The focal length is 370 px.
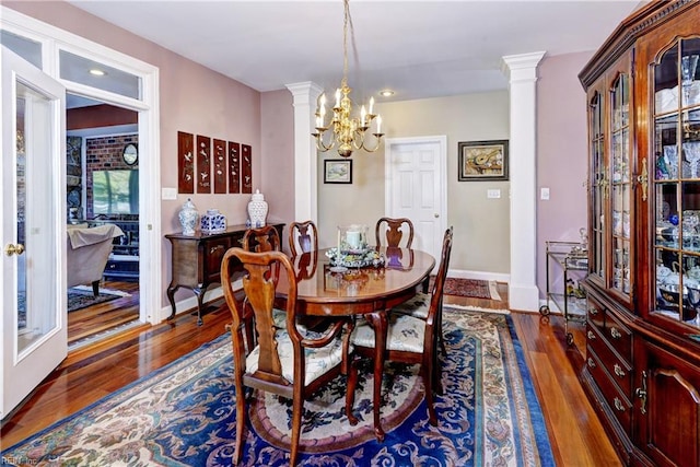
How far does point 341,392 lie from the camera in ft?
7.23

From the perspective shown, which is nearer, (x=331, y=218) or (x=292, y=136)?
(x=292, y=136)

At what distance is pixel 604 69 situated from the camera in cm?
199

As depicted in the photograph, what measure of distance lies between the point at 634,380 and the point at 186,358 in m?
2.66

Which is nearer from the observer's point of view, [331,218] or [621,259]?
[621,259]

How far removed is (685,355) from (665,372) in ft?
0.47

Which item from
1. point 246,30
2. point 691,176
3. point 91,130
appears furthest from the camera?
point 91,130

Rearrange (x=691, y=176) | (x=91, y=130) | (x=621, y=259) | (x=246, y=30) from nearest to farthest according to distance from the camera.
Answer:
(x=691, y=176) < (x=621, y=259) < (x=246, y=30) < (x=91, y=130)

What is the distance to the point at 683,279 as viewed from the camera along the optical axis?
144cm

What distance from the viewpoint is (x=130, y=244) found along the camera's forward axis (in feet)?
19.2

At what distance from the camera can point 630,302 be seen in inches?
65.2

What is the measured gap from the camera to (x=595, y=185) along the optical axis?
7.37 ft

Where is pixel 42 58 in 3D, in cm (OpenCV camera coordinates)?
(-213, -121, 258)

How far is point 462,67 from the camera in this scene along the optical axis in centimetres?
403

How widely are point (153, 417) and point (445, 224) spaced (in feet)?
14.3

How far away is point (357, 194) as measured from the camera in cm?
586

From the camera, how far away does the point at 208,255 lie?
3518 millimetres

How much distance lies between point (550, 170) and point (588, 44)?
1163 mm

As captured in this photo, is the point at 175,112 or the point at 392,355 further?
the point at 175,112

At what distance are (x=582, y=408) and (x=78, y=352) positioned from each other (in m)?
3.38

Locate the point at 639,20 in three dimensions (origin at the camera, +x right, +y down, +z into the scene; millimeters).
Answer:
(1191, -878, 1537)

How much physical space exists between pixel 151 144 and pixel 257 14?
1.50 m

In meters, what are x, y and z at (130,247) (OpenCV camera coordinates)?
(-3.41, 0.22, 5.81)
